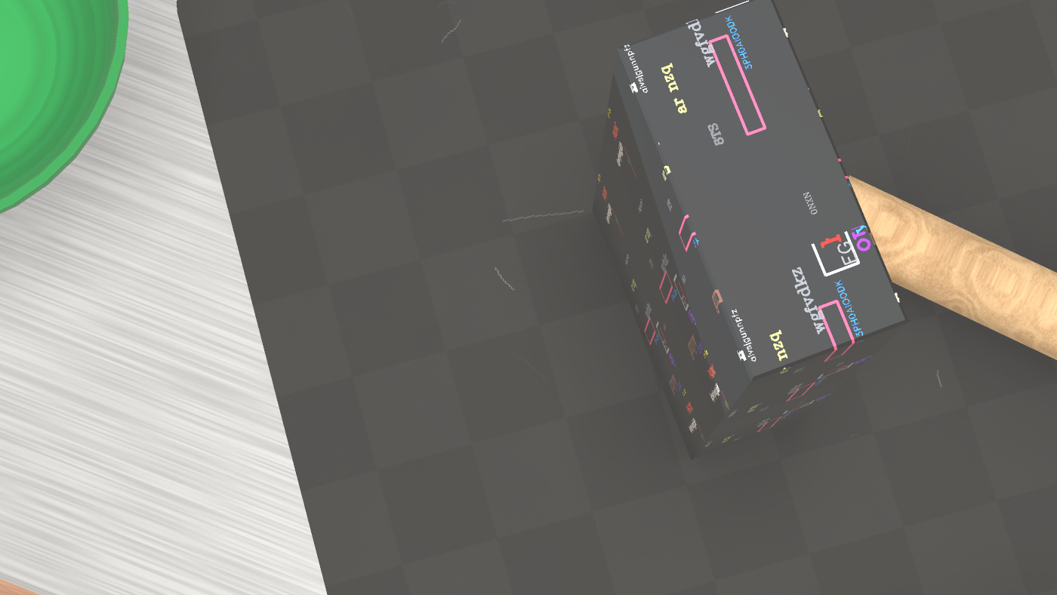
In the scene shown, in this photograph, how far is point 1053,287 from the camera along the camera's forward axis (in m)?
0.611

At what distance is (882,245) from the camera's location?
0.614 meters

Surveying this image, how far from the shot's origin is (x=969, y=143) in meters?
0.645

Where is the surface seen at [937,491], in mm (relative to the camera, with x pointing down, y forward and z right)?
(61, 623, 128)

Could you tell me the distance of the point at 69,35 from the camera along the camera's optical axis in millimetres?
642

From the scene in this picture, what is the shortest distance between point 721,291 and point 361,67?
0.223 meters

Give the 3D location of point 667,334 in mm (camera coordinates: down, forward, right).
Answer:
(11, 572, 40)

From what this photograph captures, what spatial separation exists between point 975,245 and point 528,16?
163 millimetres

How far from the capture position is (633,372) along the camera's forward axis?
630mm

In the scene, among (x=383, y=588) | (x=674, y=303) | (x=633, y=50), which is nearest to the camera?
(x=633, y=50)

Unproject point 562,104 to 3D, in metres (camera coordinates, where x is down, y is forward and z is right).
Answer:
(-0.063, 0.647, 0.011)

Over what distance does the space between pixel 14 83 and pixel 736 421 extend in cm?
26.4

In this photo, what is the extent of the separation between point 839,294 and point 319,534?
0.728ft

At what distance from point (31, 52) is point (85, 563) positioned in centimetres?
16.6

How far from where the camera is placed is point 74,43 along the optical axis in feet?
2.102

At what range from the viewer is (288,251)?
637mm

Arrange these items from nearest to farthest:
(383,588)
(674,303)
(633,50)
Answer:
(633,50), (674,303), (383,588)

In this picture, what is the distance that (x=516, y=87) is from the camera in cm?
64.8

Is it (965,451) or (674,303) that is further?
(965,451)

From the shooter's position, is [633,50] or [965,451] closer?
[633,50]

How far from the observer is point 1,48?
64.6 cm

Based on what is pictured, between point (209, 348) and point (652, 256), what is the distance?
0.538 ft
